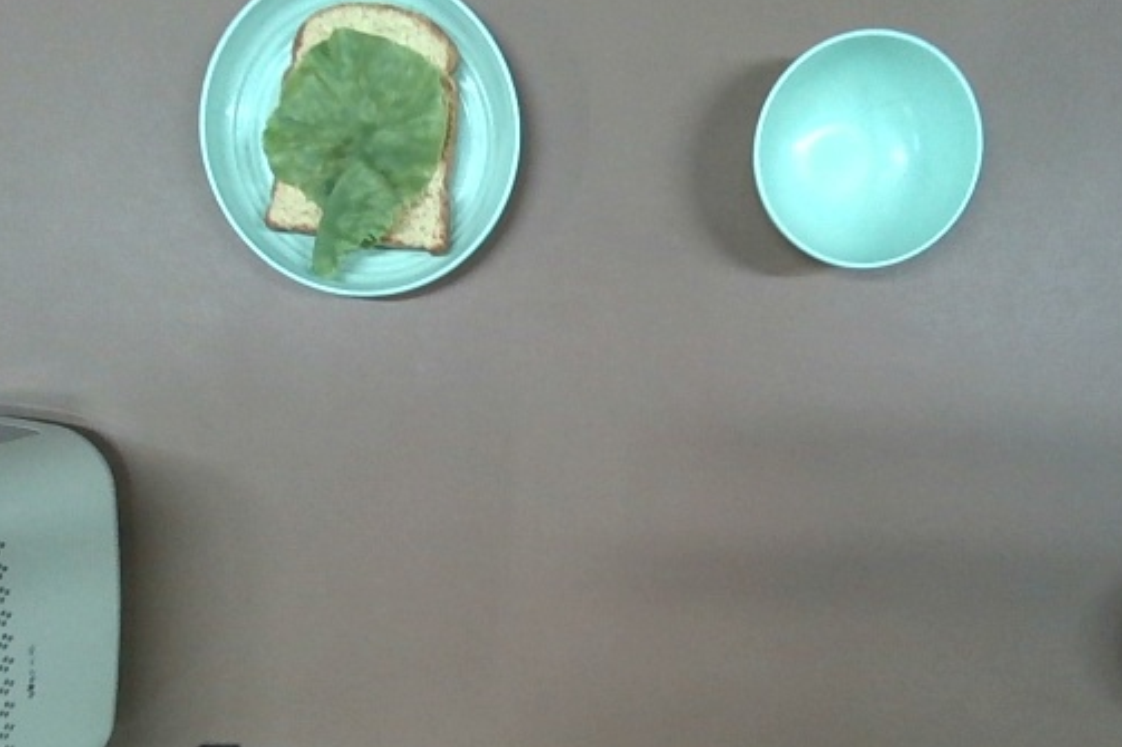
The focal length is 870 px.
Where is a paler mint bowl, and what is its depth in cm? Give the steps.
Pixel: (868, 146)
Edges: (867, 30), (867, 268)
Size in pixels = 268 - 30 = 238 px
True size ≈ 13.7 cm
Depth = focal length * true size / size in pixels = 870 * 13.7 / 238 = 50.1 cm
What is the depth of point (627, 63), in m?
0.55
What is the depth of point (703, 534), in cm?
60.1
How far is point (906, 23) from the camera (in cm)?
54.4
